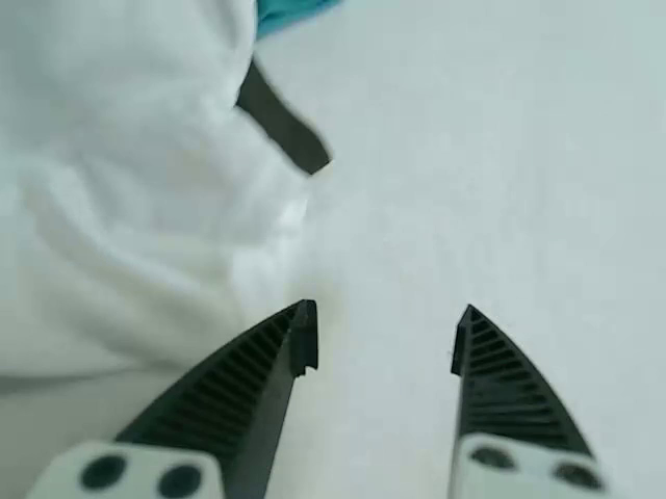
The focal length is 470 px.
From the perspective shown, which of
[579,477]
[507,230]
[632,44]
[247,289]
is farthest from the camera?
[632,44]

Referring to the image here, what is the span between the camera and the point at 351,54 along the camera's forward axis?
212mm

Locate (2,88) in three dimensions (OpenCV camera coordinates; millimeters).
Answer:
(-122, -58, 168)

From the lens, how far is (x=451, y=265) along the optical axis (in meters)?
0.188

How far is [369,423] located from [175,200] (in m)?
0.105

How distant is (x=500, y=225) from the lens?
0.655 ft

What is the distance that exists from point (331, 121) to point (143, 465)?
0.156m

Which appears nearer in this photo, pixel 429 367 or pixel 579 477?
pixel 579 477

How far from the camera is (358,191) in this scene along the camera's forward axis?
190 mm

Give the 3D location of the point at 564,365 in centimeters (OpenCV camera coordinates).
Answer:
(8.6, 4.5, 18.3)

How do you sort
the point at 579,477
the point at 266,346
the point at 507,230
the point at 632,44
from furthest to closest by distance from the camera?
the point at 632,44 → the point at 507,230 → the point at 266,346 → the point at 579,477

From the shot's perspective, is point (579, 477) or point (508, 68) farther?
point (508, 68)

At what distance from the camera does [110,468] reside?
0.073 m

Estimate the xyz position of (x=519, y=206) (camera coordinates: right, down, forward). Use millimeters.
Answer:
(77, -19, 205)

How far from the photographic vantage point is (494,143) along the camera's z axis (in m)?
0.214

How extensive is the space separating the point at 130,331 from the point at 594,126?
8.92 inches

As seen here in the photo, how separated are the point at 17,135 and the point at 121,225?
0.163ft

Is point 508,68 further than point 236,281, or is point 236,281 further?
point 508,68

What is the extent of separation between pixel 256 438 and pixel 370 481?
3.04 inches

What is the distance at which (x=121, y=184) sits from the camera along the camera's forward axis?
17.0 centimetres

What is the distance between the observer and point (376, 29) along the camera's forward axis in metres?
0.221

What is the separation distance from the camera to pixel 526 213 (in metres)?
0.205

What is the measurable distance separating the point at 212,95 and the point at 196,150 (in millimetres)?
26
